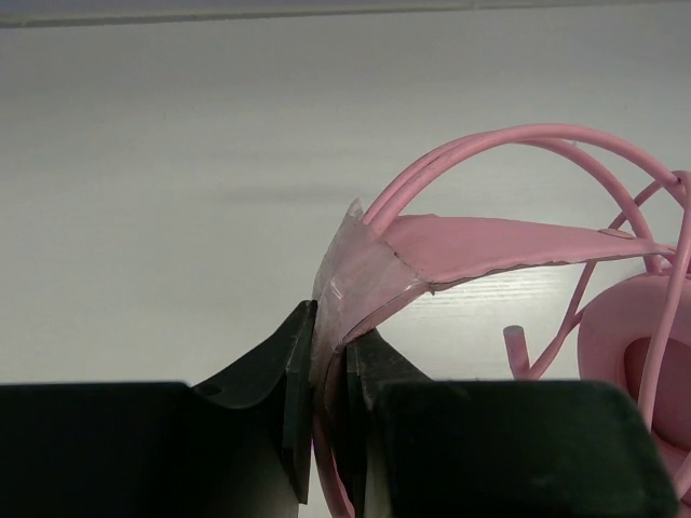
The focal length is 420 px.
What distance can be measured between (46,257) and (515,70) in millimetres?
540

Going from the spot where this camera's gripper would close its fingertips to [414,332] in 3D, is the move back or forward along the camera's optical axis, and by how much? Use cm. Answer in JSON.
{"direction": "forward", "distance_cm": 24.6}

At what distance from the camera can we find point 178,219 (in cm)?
42.4

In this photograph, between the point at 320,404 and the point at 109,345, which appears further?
the point at 109,345

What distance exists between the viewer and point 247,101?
465 millimetres

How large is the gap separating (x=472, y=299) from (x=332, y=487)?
318 millimetres

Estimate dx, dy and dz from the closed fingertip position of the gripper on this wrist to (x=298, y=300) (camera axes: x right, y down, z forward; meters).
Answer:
(-0.042, 0.017, 0.253)

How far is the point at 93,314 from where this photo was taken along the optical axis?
0.395 m

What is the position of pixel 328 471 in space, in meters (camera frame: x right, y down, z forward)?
(-0.005, 0.056, 0.113)

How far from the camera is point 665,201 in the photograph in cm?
43.8

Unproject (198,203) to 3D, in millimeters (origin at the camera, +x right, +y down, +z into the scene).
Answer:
(-153, -63, 429)

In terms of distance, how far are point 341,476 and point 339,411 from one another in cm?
1.9

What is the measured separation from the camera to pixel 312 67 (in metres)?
0.480

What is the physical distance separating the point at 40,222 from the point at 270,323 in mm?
257

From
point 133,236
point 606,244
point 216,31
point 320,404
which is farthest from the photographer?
point 216,31

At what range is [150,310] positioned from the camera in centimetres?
39.7

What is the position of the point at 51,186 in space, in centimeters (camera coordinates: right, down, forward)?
(-30.8, -8.2, 43.2)

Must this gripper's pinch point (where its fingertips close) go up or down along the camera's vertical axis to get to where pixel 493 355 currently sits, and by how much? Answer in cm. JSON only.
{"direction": "down", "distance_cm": 6.8}

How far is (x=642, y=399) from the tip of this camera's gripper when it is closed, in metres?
0.148

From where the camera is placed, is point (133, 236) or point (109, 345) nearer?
point (109, 345)

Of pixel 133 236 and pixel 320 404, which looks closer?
pixel 320 404

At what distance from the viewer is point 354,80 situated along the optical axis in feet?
1.562

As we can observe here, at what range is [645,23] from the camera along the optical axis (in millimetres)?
507

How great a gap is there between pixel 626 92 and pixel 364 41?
0.307 meters

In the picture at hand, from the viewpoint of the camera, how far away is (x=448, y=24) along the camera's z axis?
0.502 meters

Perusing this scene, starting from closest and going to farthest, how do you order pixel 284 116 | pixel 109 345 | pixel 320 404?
pixel 320 404, pixel 109 345, pixel 284 116

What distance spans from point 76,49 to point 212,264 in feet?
1.038
